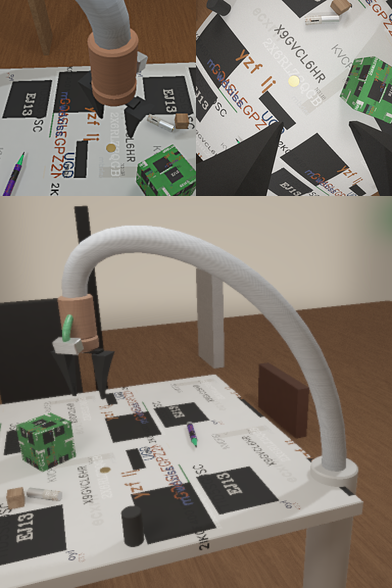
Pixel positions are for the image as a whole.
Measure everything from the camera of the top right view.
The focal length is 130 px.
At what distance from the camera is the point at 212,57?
0.27 metres

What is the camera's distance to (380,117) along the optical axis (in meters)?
0.17

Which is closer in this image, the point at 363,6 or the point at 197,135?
the point at 363,6

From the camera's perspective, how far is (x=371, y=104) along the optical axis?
0.559 ft

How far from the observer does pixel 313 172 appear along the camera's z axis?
12.23 inches

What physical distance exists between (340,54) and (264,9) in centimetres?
18.6

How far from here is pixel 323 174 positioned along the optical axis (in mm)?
310

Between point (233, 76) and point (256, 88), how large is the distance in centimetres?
6.4

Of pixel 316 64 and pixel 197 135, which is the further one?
pixel 197 135

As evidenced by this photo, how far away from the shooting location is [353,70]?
0.22m

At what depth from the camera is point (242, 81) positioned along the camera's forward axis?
0.888 ft

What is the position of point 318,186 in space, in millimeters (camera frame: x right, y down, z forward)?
(66, 265, 324)

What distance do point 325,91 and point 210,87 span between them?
272mm

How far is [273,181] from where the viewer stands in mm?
332

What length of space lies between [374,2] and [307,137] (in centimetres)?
35.0

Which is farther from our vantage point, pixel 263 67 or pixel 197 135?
pixel 197 135

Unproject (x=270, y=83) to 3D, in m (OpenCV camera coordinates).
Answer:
(-0.048, -0.030, 0.266)
